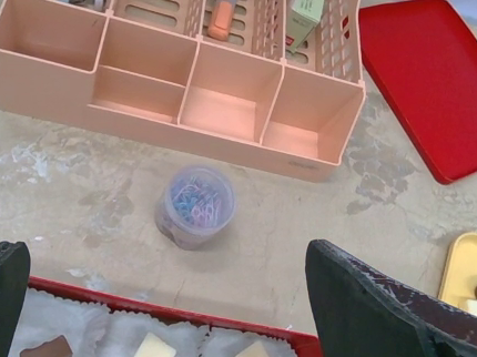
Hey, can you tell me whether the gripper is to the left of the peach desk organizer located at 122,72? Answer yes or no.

No.

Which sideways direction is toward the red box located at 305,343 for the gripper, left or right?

Right.

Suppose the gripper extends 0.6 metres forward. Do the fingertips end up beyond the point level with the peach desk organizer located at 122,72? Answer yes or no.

Yes.

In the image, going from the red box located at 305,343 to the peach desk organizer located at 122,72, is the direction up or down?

Up.

